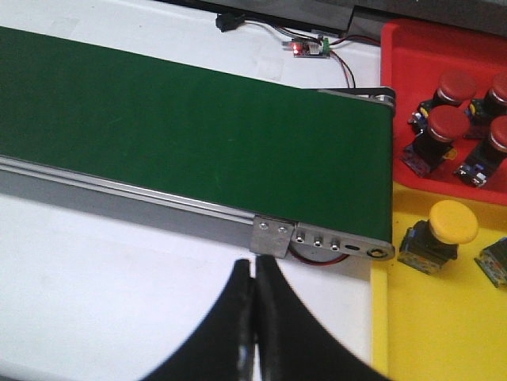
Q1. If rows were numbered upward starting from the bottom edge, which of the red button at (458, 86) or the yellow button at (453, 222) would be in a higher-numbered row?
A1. the red button

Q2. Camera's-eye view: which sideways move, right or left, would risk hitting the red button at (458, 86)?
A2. right

